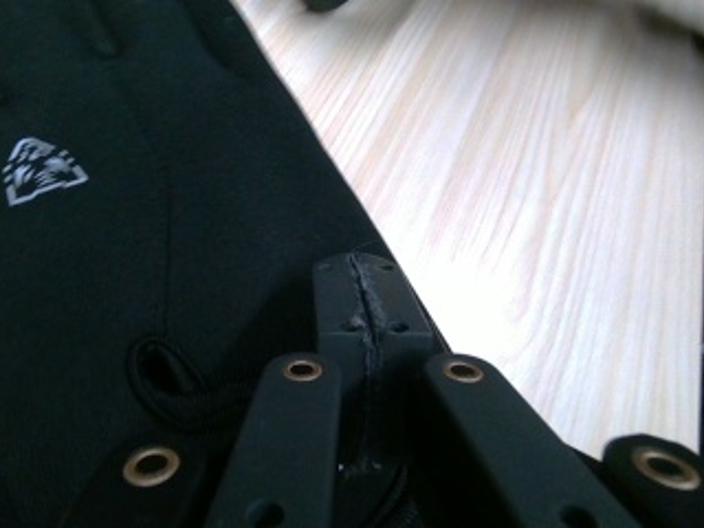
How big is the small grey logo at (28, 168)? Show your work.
Physical size ≈ 1.5 cm
Opposite edges: (3, 177), (68, 155)
Size in pixels = sqrt((68 - 3)^2 + (177 - 155)^2) = 69 px
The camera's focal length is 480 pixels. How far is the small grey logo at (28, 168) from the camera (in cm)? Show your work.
Distance from the camera = focal length * physical size / size in pixels = 480 * 1.5 / 69 = 10.4 cm
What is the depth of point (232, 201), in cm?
12.5
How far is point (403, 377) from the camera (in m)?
0.080
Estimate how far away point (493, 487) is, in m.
0.050
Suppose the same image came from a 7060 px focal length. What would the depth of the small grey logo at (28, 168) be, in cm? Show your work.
Distance from the camera = focal length * physical size / size in pixels = 7060 * 1.5 / 69 = 153.5 cm
